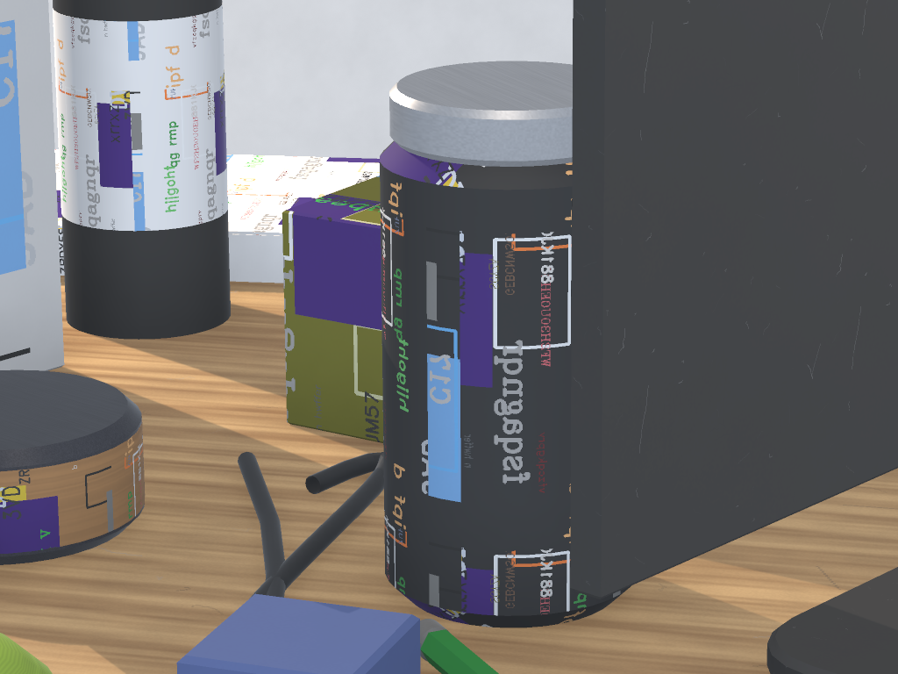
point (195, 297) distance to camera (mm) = 1134
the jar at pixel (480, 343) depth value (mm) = 841
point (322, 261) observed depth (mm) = 1014
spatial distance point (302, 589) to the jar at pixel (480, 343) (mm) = 103
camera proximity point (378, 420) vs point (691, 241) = point (691, 241)
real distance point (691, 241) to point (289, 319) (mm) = 405
